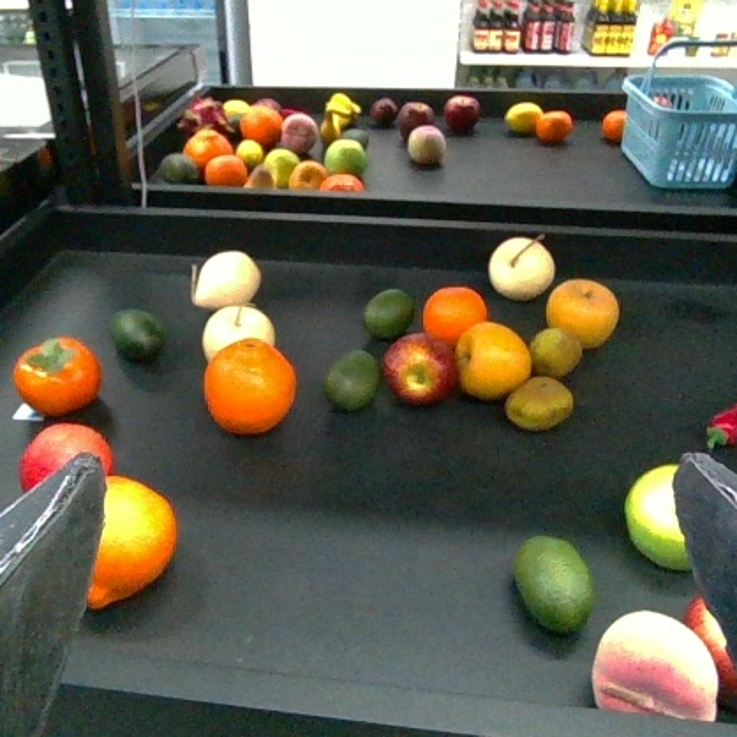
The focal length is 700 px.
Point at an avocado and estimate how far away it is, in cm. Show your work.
Position in the image: (552, 580)
Opposite edges: (554, 536), (554, 633)
Size in pixels = 633 - 536 = 97 px
Real size: about 7.1 cm
Distance = focal length * real size / size in pixels = 700 * 7.1 / 97 = 51.2 cm
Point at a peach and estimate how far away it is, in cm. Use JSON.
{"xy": [653, 667], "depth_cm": 43.7}
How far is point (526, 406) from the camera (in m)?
0.73
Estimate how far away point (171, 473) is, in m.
0.69
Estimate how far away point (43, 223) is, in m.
1.06
